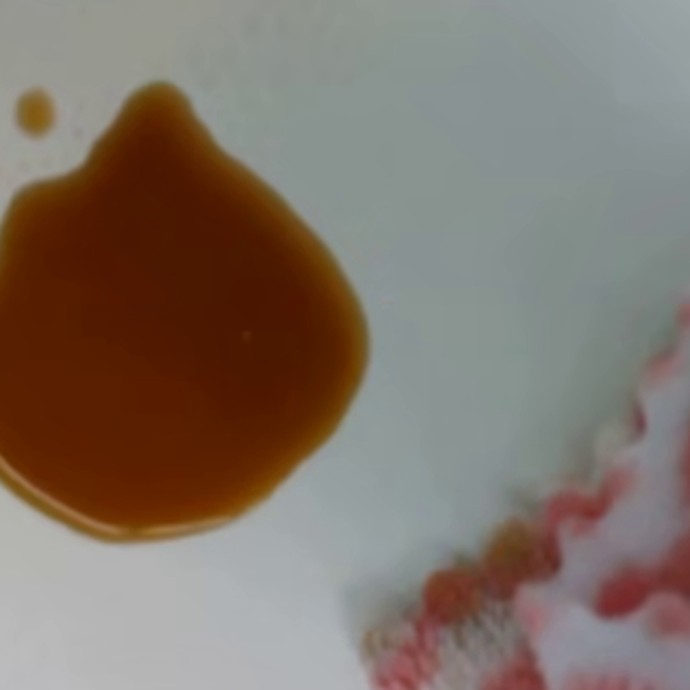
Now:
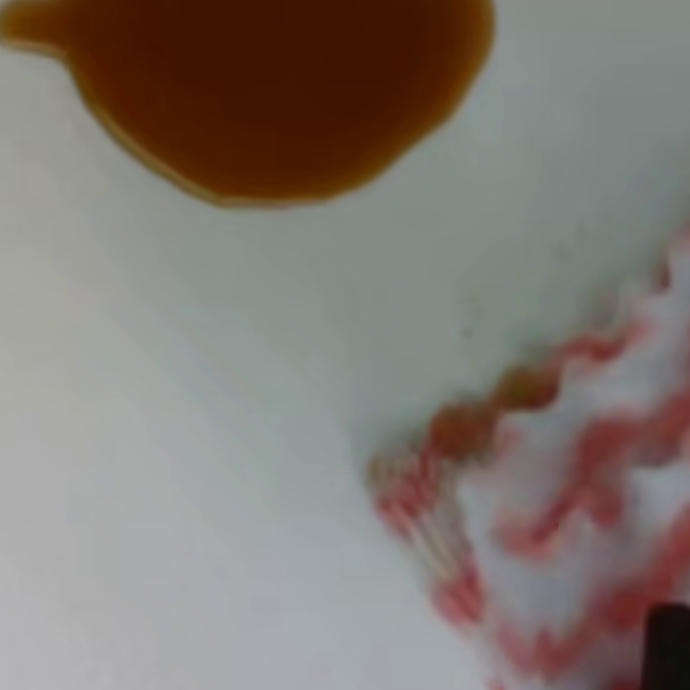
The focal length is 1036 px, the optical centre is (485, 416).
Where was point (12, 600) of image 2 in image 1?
out of view
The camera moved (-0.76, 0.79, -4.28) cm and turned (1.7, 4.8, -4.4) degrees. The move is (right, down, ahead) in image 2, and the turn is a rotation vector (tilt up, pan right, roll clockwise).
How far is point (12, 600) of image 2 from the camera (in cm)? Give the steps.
Same point in image 1: out of view, so can't triangulate
Estimated depth ~ 15.6 cm
